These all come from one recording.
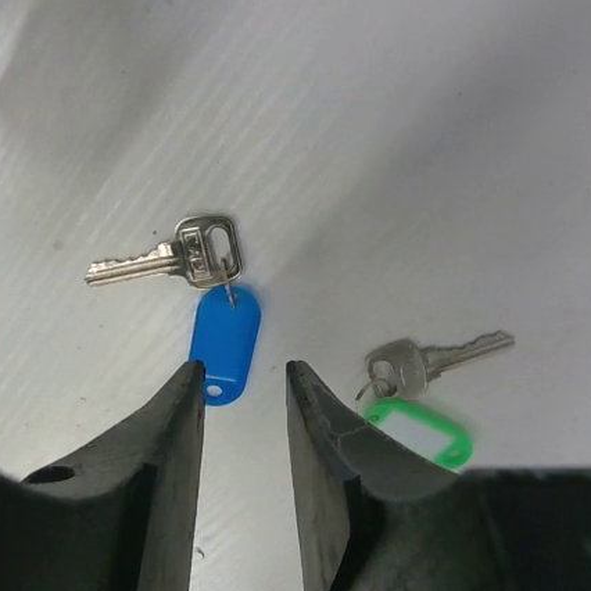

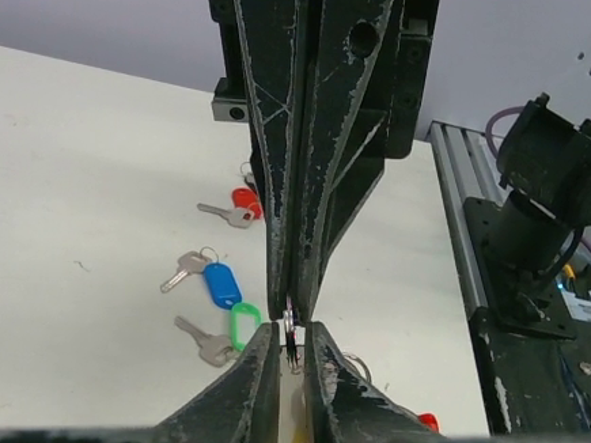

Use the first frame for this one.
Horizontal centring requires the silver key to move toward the right.
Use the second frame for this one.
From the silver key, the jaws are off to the right as seen in the photo.
